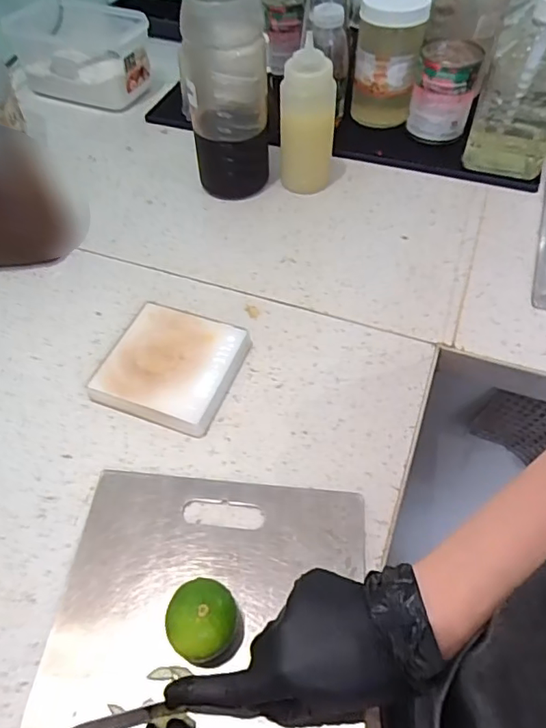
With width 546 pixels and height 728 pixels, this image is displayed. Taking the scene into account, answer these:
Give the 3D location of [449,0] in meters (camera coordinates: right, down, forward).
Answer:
(0.241, -0.496, 0.715)

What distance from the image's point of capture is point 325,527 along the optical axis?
43.9cm

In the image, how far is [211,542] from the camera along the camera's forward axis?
0.436m

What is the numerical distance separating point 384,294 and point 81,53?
672mm

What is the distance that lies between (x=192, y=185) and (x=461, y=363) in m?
0.413

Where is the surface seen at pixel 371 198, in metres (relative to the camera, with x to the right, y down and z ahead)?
(0.129, -0.217, 0.694)

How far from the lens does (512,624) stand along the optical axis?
288mm

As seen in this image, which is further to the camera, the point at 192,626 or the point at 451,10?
the point at 451,10

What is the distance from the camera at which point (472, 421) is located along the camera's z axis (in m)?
0.649

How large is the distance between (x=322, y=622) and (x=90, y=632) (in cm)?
17.8

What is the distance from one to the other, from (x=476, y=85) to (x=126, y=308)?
1.742 ft

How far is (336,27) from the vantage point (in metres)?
0.667

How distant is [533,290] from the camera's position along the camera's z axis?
598mm

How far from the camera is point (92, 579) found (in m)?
0.414

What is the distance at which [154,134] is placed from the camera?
77.7 centimetres

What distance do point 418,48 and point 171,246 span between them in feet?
1.372

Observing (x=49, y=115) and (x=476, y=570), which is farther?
(x=49, y=115)

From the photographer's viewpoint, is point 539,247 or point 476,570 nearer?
point 476,570

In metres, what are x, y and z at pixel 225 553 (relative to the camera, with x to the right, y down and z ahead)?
(-0.038, 0.150, 0.431)

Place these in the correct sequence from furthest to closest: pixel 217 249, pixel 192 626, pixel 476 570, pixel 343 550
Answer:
1. pixel 217 249
2. pixel 343 550
3. pixel 192 626
4. pixel 476 570

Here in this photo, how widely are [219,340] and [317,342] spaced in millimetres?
102

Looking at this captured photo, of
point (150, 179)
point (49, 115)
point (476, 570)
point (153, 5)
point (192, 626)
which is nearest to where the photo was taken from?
point (476, 570)

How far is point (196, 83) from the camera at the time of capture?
578mm
